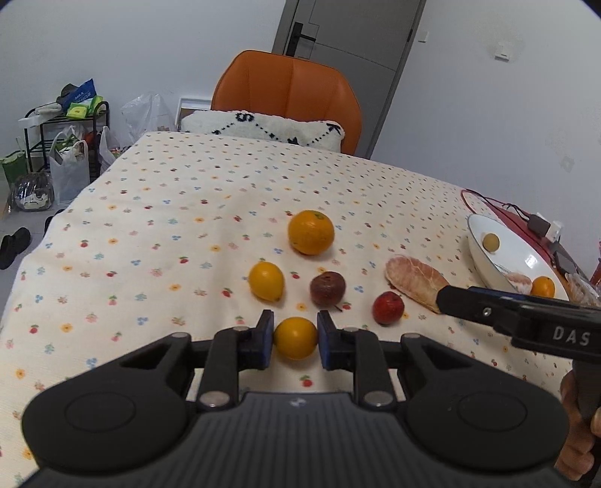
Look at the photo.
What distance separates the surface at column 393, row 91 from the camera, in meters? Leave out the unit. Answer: 1.66
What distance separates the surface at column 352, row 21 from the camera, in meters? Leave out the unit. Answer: 1.30
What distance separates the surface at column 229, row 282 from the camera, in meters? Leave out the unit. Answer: 0.19
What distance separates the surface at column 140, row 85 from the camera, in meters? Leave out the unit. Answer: 1.32
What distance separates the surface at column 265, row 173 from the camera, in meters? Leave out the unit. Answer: 0.34
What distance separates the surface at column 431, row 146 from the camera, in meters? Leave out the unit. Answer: 1.36
